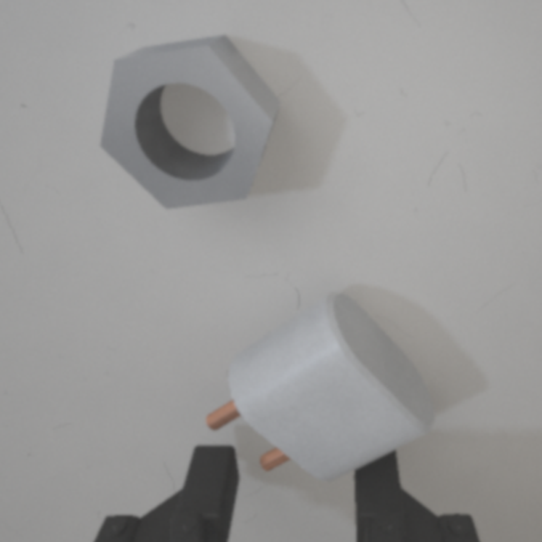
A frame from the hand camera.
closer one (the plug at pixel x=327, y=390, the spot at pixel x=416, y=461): the plug at pixel x=327, y=390
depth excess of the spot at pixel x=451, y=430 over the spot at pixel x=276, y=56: 45 millimetres
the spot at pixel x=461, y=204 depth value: 99 millimetres
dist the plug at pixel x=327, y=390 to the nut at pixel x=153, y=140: 58 millimetres
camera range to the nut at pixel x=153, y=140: 92 millimetres
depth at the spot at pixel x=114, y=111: 85 millimetres
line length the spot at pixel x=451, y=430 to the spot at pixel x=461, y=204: 69 millimetres
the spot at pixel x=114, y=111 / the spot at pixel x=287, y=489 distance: 120 millimetres
